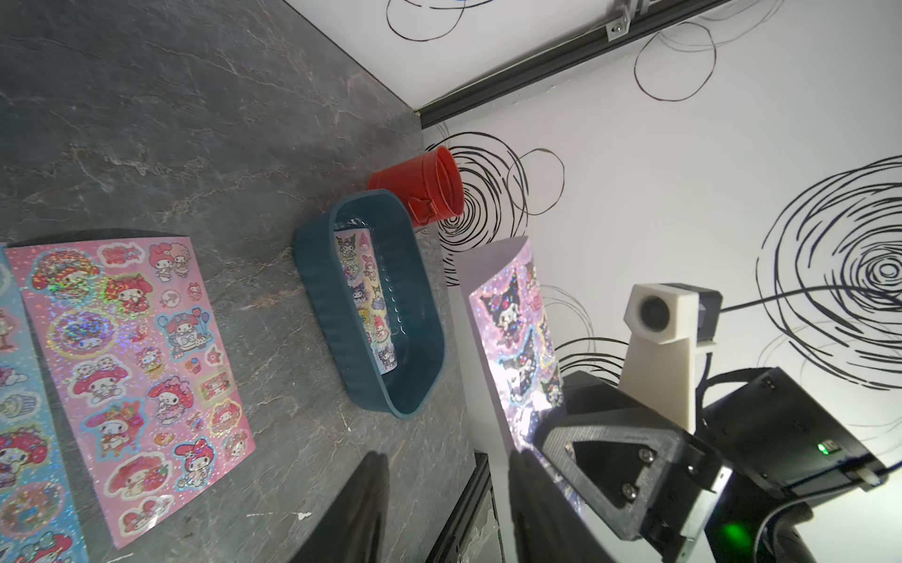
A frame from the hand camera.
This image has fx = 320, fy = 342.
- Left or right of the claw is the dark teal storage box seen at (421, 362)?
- Left
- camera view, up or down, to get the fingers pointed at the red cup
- Up
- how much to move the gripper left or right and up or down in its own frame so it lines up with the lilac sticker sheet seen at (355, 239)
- Left 0.112 meters, down 0.039 meters
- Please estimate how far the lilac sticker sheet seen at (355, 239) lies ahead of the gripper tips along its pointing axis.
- ~0.305 meters
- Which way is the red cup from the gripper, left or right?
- Left
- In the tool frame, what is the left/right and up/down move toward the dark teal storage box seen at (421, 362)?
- Left 0.038 meters, down 0.212 meters
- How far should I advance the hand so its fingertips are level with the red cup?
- ~0.373 meters
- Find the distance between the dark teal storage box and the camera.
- ~0.457 meters
